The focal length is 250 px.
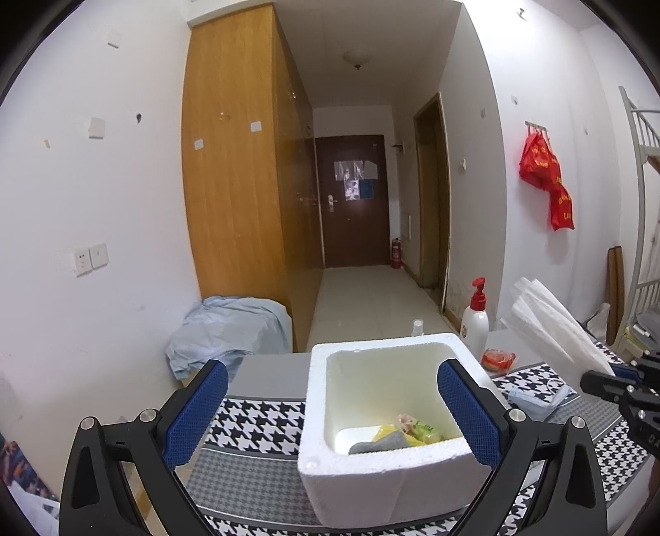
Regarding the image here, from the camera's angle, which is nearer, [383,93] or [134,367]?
[134,367]

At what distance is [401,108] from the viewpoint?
2.699 metres

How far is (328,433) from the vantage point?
0.184m

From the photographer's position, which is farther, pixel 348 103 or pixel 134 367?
pixel 348 103

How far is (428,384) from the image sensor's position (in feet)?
0.965

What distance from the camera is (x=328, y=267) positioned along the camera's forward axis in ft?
13.238

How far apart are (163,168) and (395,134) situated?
3.323 meters

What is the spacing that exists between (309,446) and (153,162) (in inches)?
55.33

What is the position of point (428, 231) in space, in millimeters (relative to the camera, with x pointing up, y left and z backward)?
(630, -1100, -2710)

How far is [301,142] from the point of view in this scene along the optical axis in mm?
2122

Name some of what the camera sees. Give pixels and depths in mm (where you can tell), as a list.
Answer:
- grey cloth (382, 442): 242 mm
- blue face mask (533, 402): 276 mm
- tissue (553, 322)
- white foam box (384, 466): 138 mm
- houndstooth-covered table (256, 417): 383 mm

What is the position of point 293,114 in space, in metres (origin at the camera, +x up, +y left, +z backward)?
(1.389, 0.311, -1.695)

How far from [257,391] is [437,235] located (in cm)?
273.8

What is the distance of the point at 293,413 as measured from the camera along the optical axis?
392 millimetres

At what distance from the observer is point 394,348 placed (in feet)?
0.932

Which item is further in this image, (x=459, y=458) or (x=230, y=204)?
(x=230, y=204)

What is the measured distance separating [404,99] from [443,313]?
269.4 cm

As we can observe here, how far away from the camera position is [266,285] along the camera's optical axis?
144.8 cm
